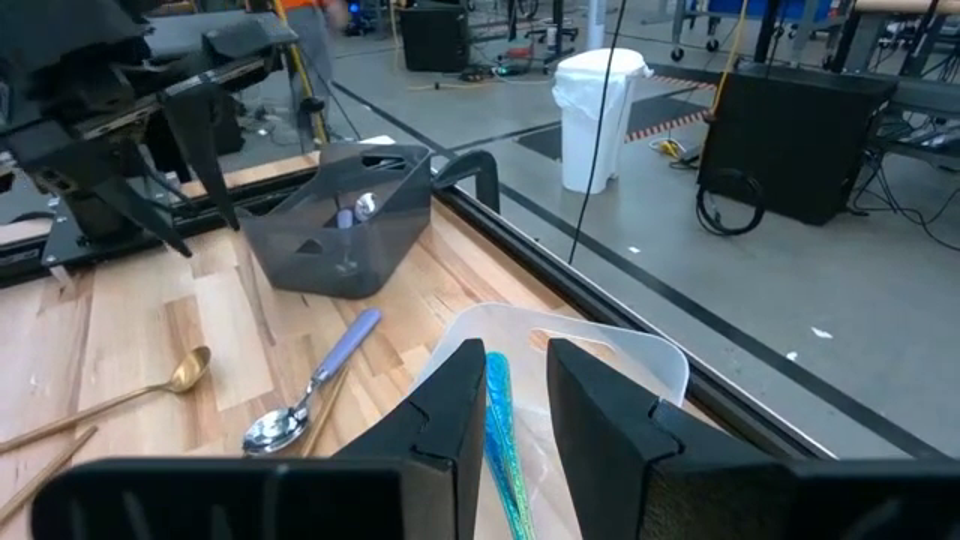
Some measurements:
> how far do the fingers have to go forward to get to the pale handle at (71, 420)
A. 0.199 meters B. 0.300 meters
A.
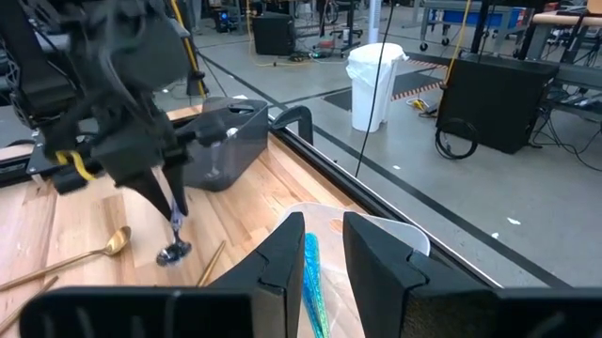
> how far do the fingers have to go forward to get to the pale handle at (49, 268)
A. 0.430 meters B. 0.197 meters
B.
